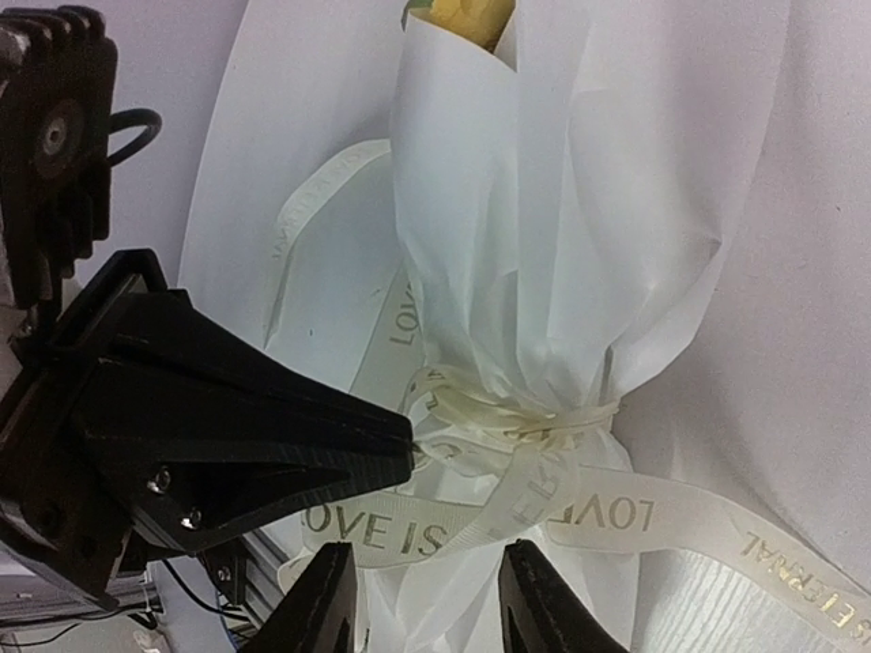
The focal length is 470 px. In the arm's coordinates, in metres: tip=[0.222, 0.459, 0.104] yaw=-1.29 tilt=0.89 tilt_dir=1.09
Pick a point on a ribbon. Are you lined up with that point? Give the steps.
Ribbon: at (653, 517)
Spot straight below the gripper: (491, 536)
Error right in the picture ≈ 0.030 m
Error up in the picture ≈ -0.005 m, ignoring height (the point only appears above the landing spot because of the viewpoint)
Picture right, in the arm's axes = (cos(yaw), sin(yaw)) = (cos(-1.29), sin(-1.29)) = (0.277, -0.961)
Picture up, in the arm's axes = (-sin(yaw), cos(yaw)) = (0.961, 0.277)
Move = error right × picture right + error up × picture up = 0.030 × (0.277, -0.961) + (-0.005) × (0.961, 0.277) = (0.004, -0.030) m
Target = tip + move = (0.222, 0.459) + (0.004, -0.030) = (0.226, 0.429) m
Length of the move = √(0.004² + (-0.030)²) = 0.030 m
Lined up (within 0.02 m)? 0.030 ≥ 0.02, so no
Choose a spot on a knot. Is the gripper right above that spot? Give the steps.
Knot: at (517, 422)
Spot straight below the gripper: (491, 536)
Error right in the picture ≈ -0.003 m
Error up in the picture ≈ 0.028 m
Picture right, in the arm's axes = (cos(yaw), sin(yaw)) = (cos(-1.29), sin(-1.29)) = (0.277, -0.961)
Picture up, in the arm's axes = (-sin(yaw), cos(yaw)) = (0.961, 0.277)
Move = error right × picture right + error up × picture up = -0.003 × (0.277, -0.961) + 0.028 × (0.961, 0.277) = (0.026, 0.011) m
Target = tip + move = (0.222, 0.459) + (0.026, 0.011) = (0.248, 0.470) m
Length of the move = √(0.026² + 0.011²) = 0.028 m
Lined up (within 0.02 m)? 0.028 ≥ 0.02, so no
